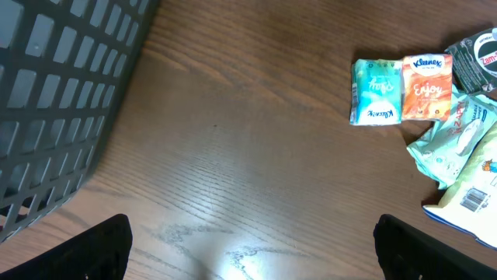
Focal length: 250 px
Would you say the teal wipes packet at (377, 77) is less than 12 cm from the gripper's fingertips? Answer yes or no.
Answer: no
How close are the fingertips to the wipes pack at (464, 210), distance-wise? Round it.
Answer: Estimated at 32 cm.
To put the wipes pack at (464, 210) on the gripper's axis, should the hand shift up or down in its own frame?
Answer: Move the gripper down.
